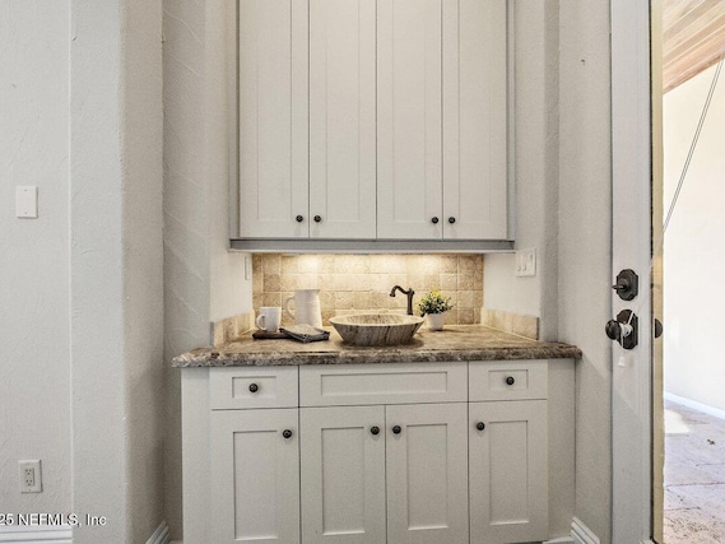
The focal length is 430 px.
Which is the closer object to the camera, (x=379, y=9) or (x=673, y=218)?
(x=673, y=218)

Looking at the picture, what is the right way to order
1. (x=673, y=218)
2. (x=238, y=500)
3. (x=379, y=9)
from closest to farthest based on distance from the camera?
(x=673, y=218) < (x=238, y=500) < (x=379, y=9)

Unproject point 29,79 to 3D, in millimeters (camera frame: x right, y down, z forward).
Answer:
(-1269, -735, 1684)

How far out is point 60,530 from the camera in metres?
1.69

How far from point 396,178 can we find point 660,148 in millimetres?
1005

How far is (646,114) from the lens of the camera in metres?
1.38

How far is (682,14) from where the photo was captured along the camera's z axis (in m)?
1.25

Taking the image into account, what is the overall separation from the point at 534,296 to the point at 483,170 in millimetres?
622

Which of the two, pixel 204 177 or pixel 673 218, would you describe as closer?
pixel 673 218

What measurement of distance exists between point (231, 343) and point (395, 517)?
0.95 meters

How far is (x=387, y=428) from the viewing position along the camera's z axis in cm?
163

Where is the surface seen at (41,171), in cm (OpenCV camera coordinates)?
(-122, -38, 168)

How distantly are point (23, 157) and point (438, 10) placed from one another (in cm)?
184

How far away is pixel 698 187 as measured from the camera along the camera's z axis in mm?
1148

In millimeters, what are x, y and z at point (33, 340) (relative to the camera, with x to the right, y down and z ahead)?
(-1247, 261, 1673)

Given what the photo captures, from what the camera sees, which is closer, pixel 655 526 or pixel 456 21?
pixel 655 526

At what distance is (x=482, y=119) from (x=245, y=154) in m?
1.09

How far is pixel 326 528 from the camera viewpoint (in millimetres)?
1605

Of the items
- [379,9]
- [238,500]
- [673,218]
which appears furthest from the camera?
[379,9]

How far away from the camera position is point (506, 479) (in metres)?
1.65

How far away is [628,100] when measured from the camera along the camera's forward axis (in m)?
1.44

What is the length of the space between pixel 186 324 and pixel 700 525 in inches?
71.9

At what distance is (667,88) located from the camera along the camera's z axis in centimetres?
130
